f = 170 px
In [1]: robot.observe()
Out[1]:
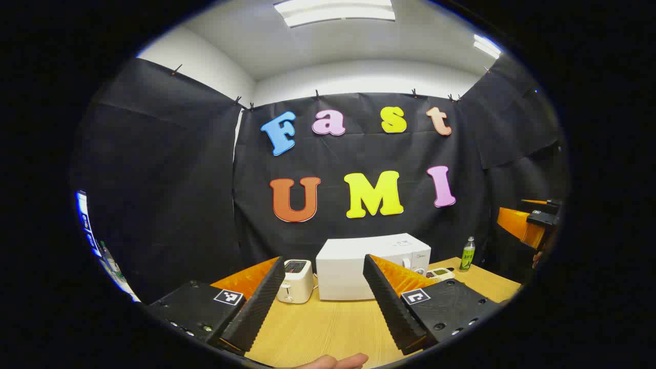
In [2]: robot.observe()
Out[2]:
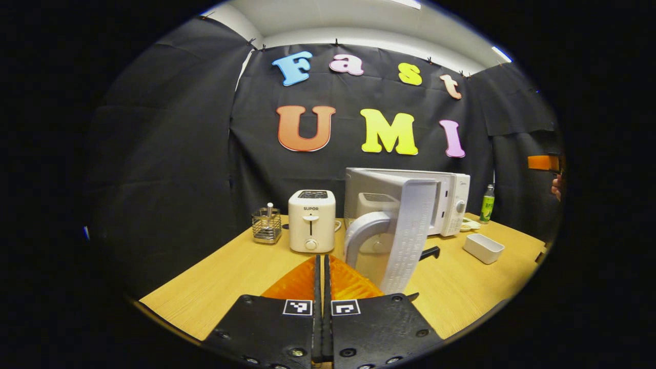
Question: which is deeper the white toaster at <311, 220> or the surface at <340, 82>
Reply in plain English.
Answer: The surface at <340, 82>, I'd say.

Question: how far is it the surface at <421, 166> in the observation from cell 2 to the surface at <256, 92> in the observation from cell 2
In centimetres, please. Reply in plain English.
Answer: 104.9 centimetres or so.

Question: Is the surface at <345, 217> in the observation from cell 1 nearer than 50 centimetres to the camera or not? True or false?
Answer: false

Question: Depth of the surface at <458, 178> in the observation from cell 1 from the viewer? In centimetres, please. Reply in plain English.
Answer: It's about 83.3 centimetres away.

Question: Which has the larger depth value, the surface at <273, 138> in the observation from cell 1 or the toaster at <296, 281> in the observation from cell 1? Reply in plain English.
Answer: My answer is the surface at <273, 138> in the observation from cell 1.

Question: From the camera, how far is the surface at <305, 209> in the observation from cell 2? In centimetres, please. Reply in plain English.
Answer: The camera is 36.6 centimetres from the surface at <305, 209> in the observation from cell 2.

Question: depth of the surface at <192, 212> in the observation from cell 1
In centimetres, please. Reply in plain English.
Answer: It's 63.3 centimetres away.

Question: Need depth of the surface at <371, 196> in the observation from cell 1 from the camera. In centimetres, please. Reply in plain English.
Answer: I'd say 93.0 centimetres.

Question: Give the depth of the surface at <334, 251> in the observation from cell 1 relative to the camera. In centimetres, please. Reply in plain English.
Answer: It's roughly 55.3 centimetres from the lens.

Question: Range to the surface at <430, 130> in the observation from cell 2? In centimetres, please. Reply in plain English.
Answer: 80.1 centimetres.

